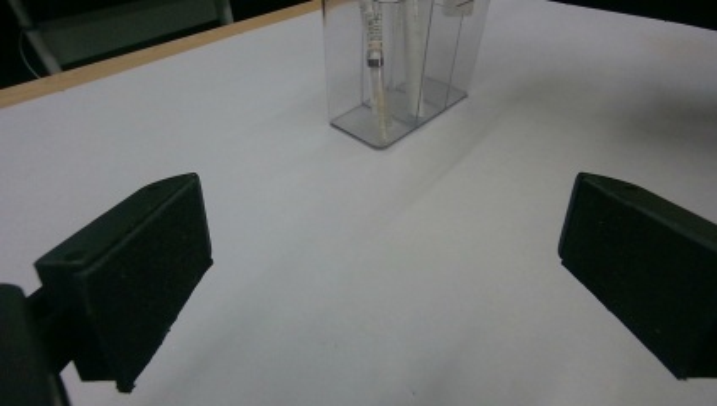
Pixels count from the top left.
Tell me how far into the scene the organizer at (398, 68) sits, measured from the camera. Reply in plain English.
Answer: About 24.0 cm.
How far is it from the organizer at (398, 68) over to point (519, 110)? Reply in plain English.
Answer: Somewhere around 14.2 cm.
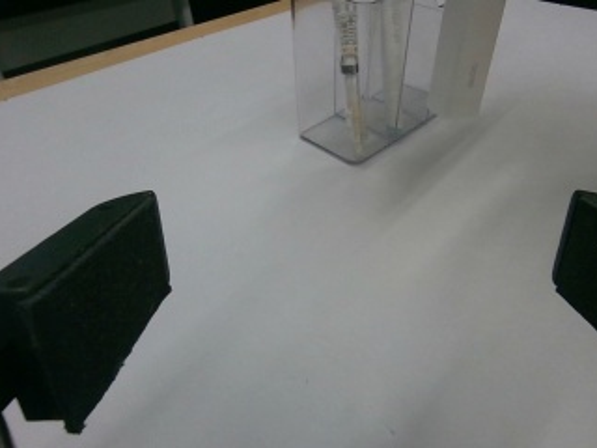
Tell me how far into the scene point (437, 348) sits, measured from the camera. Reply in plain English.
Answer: About 17.3 cm.
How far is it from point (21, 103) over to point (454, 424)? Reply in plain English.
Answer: Somewhere around 40.3 cm.
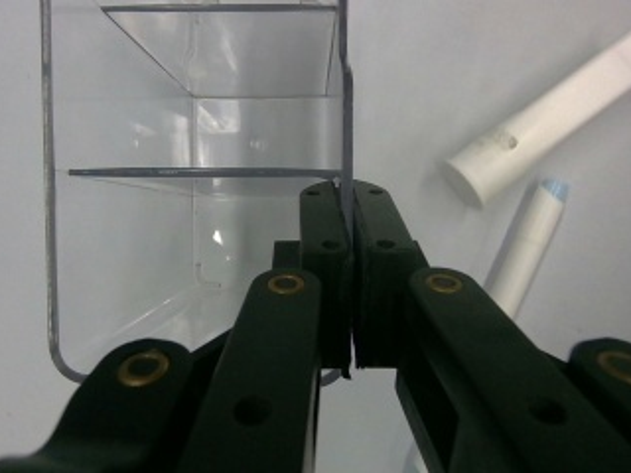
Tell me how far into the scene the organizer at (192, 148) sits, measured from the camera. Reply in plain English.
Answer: About 21.0 cm.
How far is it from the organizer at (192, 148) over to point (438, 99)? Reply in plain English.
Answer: Somewhere around 12.0 cm.
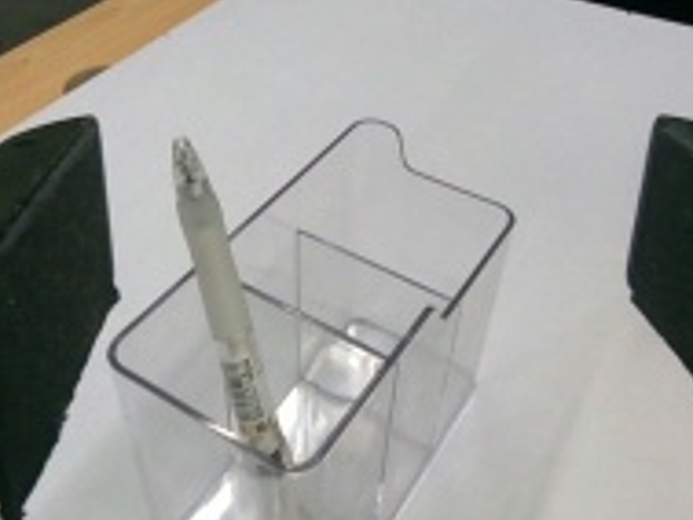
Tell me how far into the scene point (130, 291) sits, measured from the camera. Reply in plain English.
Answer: About 35.1 cm.
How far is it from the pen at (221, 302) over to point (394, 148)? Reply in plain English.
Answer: Somewhere around 9.4 cm.
